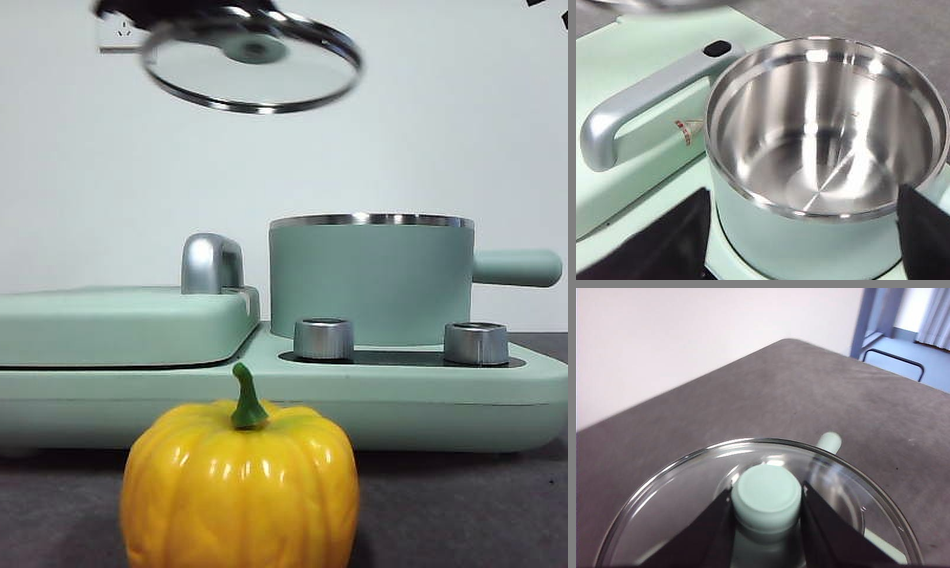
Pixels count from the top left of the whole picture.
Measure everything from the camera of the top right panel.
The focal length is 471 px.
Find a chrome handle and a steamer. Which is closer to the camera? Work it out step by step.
Chrome handle: pixel (647, 94), depth ~ 33.3 cm
Steamer: pixel (826, 154), depth ~ 36.9 cm
Comparison: 33.3 < 36.9
Closer to the camera: chrome handle
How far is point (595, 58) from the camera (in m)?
0.418
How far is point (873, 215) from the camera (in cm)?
25.1
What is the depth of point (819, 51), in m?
0.355
